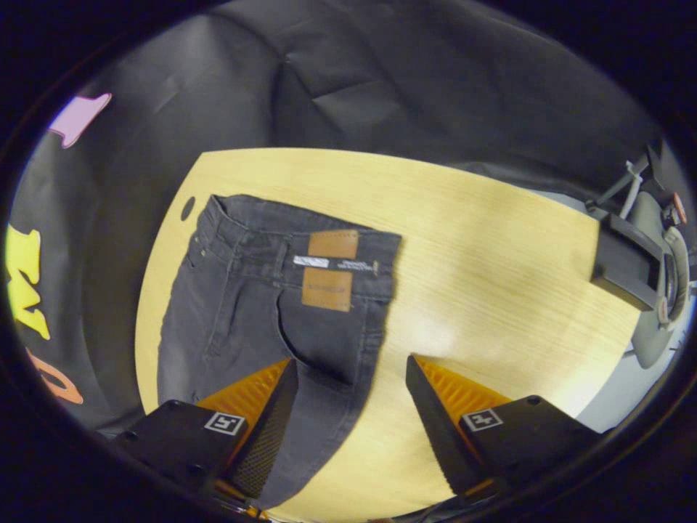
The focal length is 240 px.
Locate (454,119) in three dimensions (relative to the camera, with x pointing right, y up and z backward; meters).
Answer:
(0.367, 0.562, -0.603)

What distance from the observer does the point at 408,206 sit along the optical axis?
0.166m

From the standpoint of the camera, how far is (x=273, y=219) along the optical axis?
0.207 m

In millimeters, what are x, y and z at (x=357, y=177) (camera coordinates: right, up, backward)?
(8, 84, -194)

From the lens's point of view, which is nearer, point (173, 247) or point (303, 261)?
point (303, 261)

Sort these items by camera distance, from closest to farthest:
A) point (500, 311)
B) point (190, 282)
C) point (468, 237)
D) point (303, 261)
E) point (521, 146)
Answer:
point (500, 311), point (468, 237), point (303, 261), point (190, 282), point (521, 146)

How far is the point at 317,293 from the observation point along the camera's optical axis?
0.167 m

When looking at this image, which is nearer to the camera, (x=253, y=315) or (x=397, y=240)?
(x=397, y=240)

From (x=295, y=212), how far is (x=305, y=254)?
0.048m

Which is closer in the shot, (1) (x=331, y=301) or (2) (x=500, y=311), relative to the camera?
(2) (x=500, y=311)

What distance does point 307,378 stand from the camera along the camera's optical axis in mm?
156

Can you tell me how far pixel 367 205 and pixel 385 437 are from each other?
0.690ft

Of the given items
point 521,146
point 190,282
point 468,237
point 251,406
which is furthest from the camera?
point 521,146

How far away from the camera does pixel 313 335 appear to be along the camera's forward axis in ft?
0.539

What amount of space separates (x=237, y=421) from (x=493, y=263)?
6.56 inches

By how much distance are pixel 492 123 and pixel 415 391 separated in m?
0.912

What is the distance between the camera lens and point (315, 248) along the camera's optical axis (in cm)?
17.7

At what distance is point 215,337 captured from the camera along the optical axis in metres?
0.215

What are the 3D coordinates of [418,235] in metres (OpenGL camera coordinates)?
(0.049, 0.021, -0.158)

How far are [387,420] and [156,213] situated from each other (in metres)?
0.651

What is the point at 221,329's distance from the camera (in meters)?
0.212

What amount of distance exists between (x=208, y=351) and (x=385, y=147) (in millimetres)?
905

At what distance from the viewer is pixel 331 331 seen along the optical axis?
0.160 metres
